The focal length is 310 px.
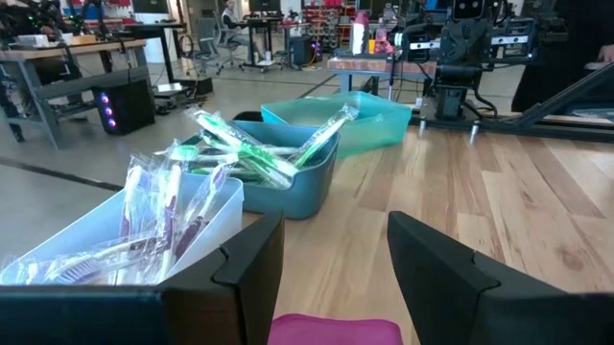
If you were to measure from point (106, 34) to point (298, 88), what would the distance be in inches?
90.61

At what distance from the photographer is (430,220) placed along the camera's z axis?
1.279 feet

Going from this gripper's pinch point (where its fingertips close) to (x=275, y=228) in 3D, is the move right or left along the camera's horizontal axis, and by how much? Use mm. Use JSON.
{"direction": "left", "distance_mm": 20}

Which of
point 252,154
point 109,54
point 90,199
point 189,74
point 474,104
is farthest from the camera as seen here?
point 189,74

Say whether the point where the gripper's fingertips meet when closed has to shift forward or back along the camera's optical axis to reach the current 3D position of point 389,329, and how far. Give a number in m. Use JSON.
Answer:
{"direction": "forward", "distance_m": 0.128}

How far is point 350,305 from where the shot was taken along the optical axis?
28.0cm

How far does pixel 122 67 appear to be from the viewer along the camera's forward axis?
3.628m

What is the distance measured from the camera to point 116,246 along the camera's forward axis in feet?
0.850

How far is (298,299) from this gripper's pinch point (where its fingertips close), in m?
0.202

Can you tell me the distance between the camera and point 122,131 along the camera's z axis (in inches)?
126.07

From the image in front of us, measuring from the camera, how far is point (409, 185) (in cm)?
46.9

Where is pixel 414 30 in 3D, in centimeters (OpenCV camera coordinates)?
(17.9, -24.5, 52.2)

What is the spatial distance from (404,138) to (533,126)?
0.281m

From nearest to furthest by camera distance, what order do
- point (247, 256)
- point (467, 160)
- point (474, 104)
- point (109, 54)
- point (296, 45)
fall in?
point (247, 256) < point (467, 160) < point (474, 104) < point (109, 54) < point (296, 45)

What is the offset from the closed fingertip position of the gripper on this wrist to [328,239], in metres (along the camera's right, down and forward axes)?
(0.013, 0.055, 0.252)

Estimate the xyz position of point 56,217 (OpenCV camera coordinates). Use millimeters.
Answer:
(-1543, 257, 1875)

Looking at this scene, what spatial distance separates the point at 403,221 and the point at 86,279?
232 millimetres

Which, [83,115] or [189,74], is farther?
[189,74]

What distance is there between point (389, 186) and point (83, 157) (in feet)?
9.829

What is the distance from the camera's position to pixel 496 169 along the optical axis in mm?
514

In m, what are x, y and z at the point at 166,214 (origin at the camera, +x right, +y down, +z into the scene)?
(-0.137, 0.038, 0.298)

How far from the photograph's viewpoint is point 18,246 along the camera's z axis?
64.28 inches

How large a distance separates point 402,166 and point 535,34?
28.5cm

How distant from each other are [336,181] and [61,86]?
11.506 ft

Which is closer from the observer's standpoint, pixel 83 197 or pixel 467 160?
pixel 467 160

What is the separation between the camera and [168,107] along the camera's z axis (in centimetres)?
383.1

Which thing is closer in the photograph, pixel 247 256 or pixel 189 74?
pixel 247 256
